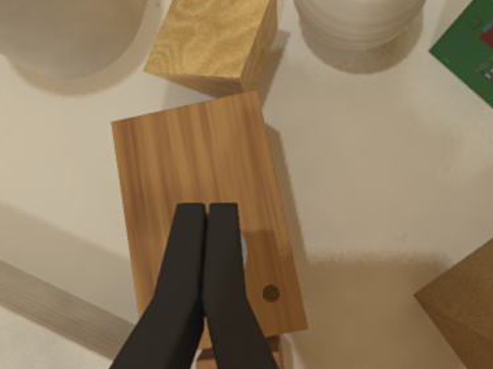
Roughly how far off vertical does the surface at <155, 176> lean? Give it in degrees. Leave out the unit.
90
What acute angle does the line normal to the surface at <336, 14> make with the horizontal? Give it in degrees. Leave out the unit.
26
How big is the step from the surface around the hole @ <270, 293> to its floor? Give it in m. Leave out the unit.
0.004
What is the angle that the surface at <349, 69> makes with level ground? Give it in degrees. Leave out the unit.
0
